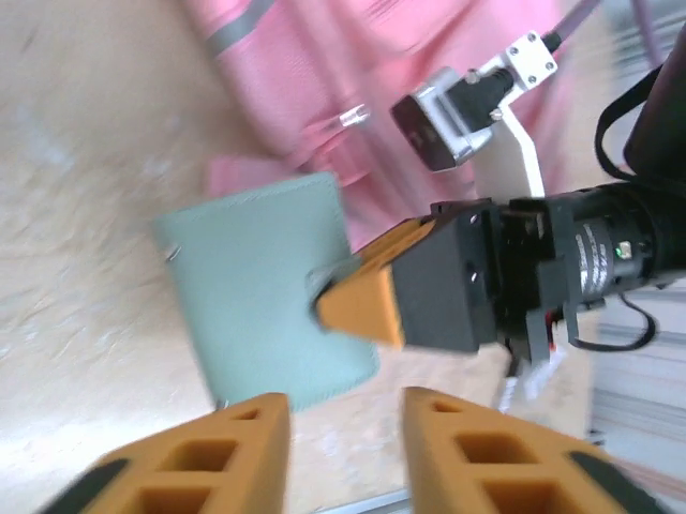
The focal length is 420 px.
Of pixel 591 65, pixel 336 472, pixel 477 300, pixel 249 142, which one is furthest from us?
pixel 591 65

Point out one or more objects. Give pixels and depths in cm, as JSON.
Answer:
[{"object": "wallet", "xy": [257, 295], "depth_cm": 18.1}]

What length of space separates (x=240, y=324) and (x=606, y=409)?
77.5 cm

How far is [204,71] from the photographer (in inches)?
9.85

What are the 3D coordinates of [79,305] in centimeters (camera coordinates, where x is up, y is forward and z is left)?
(-2.6, 21.3, 13.3)

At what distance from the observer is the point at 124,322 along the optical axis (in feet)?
0.743

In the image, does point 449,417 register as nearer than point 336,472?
Yes

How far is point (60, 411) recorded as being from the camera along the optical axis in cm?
20.8

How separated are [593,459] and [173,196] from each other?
233 mm

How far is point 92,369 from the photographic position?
0.712 feet

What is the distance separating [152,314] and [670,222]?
26.5 centimetres

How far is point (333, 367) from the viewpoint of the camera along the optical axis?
0.652 ft

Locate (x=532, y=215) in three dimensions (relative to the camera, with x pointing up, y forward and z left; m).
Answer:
(0.015, 0.164, -0.077)

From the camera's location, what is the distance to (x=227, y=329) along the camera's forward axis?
0.585 ft

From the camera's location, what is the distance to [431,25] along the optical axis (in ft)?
0.842

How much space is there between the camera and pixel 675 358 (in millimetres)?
655

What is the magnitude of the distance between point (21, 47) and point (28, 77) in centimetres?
1.3

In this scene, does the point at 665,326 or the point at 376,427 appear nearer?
the point at 376,427
